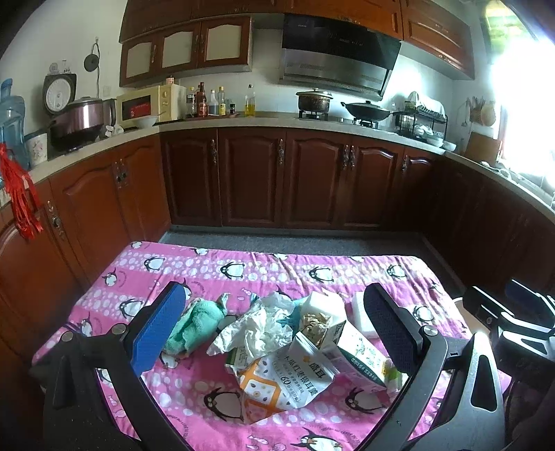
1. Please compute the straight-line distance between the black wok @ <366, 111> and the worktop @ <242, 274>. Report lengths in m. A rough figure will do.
1.4
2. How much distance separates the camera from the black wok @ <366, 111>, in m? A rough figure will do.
1.2
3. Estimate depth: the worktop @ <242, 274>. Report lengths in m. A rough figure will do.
0.4
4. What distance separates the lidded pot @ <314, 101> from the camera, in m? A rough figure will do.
1.2
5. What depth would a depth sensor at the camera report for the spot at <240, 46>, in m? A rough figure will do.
1.1
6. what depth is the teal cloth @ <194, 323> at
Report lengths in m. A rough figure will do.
0.3
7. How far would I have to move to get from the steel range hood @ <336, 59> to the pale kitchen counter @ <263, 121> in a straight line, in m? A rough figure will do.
0.9
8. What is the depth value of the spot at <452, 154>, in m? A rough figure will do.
1.1
